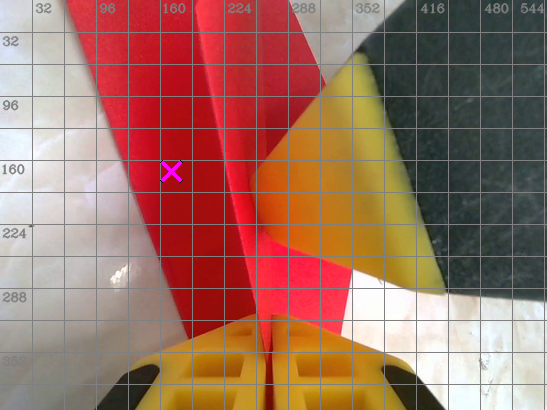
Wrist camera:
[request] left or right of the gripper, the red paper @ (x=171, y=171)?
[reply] left
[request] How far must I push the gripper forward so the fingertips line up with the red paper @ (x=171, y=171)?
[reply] ~2.2 cm
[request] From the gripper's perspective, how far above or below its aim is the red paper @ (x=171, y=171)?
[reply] 3.9 cm up
